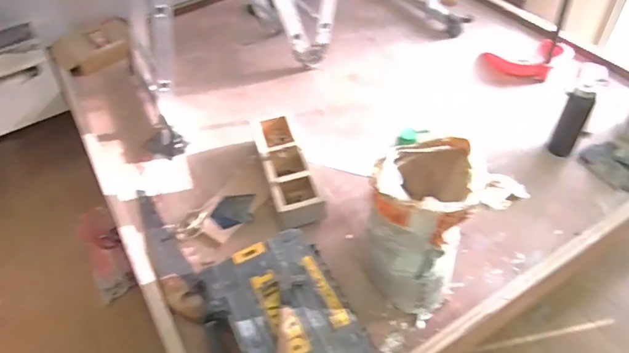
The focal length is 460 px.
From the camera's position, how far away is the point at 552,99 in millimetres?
1658

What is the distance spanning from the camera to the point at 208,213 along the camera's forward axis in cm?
141.0

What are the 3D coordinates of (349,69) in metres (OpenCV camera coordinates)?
(0.144, -0.445, 1.894)

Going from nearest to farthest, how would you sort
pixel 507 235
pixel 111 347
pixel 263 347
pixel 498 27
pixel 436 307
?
1. pixel 263 347
2. pixel 436 307
3. pixel 507 235
4. pixel 111 347
5. pixel 498 27

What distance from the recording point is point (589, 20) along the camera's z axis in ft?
6.699

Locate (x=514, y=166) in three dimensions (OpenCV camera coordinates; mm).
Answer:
(643, -33, 1465)

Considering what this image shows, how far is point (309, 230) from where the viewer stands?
130.5 cm

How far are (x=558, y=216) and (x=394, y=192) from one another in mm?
762

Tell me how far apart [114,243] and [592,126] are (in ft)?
5.455

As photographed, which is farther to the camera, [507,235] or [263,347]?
[507,235]

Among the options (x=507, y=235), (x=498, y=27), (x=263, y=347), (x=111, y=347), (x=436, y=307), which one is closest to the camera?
(x=263, y=347)

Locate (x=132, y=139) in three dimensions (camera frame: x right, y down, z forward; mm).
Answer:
(-702, -144, 1763)

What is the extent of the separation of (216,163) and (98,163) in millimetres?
411

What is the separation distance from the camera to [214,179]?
1542mm

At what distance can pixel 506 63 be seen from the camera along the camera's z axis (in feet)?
5.812

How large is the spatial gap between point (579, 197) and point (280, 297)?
0.962 metres

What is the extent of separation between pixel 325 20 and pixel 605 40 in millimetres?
1329

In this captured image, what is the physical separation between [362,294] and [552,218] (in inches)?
25.77

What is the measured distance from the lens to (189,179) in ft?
5.103

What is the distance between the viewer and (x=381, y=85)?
1.838 meters

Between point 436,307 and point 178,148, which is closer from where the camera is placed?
point 436,307

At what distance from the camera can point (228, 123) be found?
1770mm

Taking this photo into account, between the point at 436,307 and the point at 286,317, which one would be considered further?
the point at 436,307
